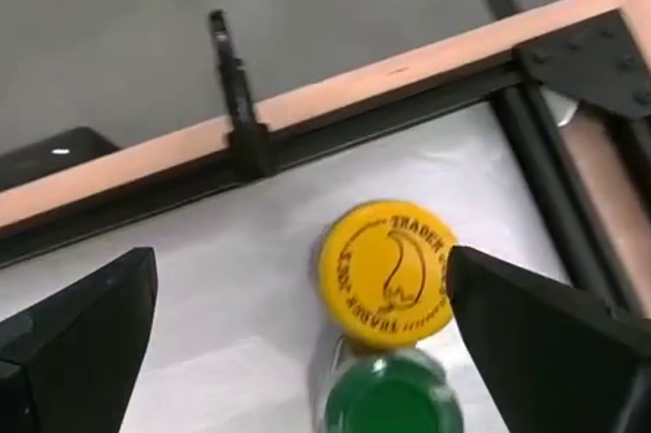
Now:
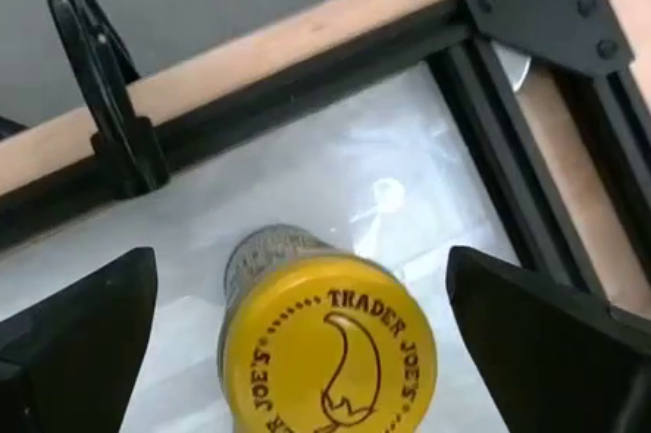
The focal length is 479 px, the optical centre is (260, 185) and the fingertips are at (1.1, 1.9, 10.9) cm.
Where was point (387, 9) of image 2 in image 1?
[453, 59]
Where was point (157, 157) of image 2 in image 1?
[271, 154]
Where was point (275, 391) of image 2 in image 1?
[353, 279]
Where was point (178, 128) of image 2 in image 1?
[285, 136]
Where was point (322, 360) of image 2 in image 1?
[385, 259]
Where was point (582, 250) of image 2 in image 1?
[622, 270]
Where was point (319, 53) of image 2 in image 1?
[398, 89]
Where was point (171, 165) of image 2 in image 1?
[279, 161]
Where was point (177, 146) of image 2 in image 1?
[283, 148]
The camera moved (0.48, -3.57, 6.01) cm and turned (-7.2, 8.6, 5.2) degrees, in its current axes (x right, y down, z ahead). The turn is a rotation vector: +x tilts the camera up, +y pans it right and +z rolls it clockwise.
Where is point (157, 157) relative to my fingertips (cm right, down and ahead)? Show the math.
Match in image 1: (271, 154)
Lens distortion: small
Corrected for the turn = (271, 154) rotated by (7.2, -8.6, -5.2) degrees = (193, 95)
Shift in y = 95 - 157 = -62 px
Pixels from centre = 95 - 185 = -90 px
Depth = (focal length · move down - pixels from centre · move ahead) / shift = (479 · (-3.57) - (-90) · 6.01) / (-62) = (-1710.03 - (-540.9)) / (-62) = -1169.13 / (-62) = 18.9 cm
Right of the camera = (x - centre x) · depth / focal length = (157 - 260) · 18.9 / 479 = -4.1 cm
Down from the camera = (y - centre y) · depth / focal length = (157 - 185) · 18.9 / 479 = -1.1 cm
Offset = (right, down, depth) - fingertips = (-4.1, -1.1, 18.9) - (1.1, 1.9, 10.9) = (-5.2, -3.0, 8.0) cm
Is that point where the fingertips would close? no
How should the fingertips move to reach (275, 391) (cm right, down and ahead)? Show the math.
Match in image 1: (353, 279)
Lens distortion: small
Corrected for the turn = (353, 279) rotated by (7.2, -8.6, -5.2) degrees = (284, 211)
Shift in y = 211 - 391 = -180 px
Pixels from centre = 211 - 185 = 26 px
Depth = (focal length · move down - pixels from centre · move ahead) / shift = (479 · (-3.57) - 26 · 6.01) / (-180) = (-1710.03 - 156.26) / (-180) = -1866.29 / (-180) = 10.4 cm
Right of the camera = (x - centre x) · depth / focal length = (275 - 260) · 10.4 / 479 = 0.3 cm
Down from the camera = (y - centre y) · depth / focal length = (391 - 185) · 10.4 / 479 = 4.5 cm
Offset = (right, down, depth) - fingertips = (0.3, 4.5, 10.4) - (1.1, 1.9, 10.9) = (-0.8, 2.6, -0.5) cm
Is that point where the fingertips would close? no
